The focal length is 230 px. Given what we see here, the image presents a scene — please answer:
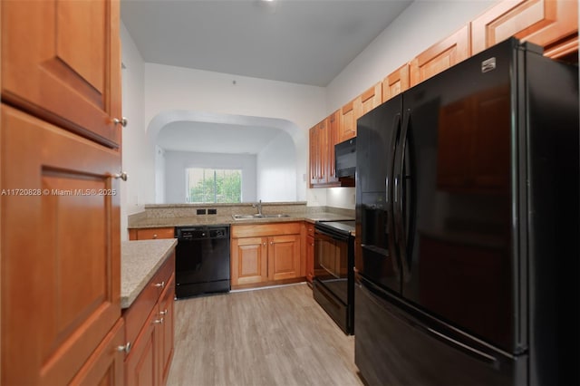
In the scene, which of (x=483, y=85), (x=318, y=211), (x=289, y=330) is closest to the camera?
(x=483, y=85)

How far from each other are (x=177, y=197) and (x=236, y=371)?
7.03 m

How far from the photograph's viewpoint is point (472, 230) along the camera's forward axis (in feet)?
2.82

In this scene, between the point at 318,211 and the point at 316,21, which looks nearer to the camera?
the point at 316,21

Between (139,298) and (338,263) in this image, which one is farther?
(338,263)

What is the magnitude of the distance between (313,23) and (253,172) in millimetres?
6598

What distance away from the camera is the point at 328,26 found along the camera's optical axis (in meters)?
2.36

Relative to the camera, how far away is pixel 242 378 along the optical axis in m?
1.57

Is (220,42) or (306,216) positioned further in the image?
(306,216)

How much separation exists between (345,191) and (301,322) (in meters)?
1.74

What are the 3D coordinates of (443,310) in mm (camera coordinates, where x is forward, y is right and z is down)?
(967, 642, 490)

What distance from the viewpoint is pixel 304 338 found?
200 centimetres

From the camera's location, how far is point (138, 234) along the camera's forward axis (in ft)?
8.11

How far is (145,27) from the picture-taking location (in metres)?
2.33

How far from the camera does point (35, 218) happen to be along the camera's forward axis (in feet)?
1.40

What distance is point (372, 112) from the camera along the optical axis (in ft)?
4.70

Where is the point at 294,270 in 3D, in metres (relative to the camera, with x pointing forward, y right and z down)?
(3.13, 0.07, 1.05)

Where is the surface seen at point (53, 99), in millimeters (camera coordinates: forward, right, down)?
(468, -479, -190)

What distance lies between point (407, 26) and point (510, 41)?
1734mm

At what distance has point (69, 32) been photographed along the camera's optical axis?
522 mm

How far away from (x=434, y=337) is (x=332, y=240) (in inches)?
51.4

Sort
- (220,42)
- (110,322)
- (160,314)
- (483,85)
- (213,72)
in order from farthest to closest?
(213,72) > (220,42) > (160,314) > (483,85) > (110,322)

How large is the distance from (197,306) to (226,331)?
2.07 feet
